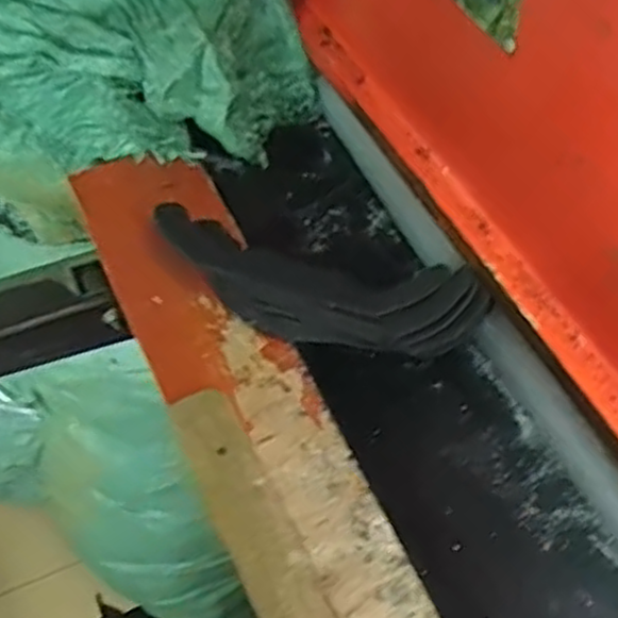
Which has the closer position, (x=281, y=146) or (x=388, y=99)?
(x=388, y=99)

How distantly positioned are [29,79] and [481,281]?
0.44m

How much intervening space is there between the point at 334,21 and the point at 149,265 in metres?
0.28

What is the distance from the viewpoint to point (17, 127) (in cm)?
81.3

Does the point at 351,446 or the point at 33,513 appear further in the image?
the point at 33,513

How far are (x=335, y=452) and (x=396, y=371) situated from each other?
0.296 ft

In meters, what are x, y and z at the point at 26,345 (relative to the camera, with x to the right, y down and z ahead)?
(-0.229, 0.035, 0.722)

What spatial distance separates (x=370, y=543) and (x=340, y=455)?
73 millimetres

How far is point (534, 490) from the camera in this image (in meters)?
0.55

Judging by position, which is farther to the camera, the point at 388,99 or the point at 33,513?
the point at 33,513

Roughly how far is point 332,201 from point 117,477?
22.26 inches

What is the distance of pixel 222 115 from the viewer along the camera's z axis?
737 millimetres

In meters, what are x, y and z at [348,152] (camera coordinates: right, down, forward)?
(0.045, -0.153, 0.824)

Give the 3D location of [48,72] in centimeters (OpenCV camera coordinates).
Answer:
(-21.2, -19.5, 76.1)

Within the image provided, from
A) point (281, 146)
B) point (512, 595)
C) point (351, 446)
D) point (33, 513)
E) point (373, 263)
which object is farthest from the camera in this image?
point (33, 513)

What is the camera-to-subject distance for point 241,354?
636 mm

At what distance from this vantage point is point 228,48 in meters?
0.74

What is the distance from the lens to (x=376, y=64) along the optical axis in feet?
2.32

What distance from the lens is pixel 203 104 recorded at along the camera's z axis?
0.73 meters

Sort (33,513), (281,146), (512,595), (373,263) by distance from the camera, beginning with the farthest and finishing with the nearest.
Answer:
(33,513)
(281,146)
(373,263)
(512,595)

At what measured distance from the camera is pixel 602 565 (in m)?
0.51

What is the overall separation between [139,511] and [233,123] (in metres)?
0.63

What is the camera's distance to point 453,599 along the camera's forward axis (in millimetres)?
491
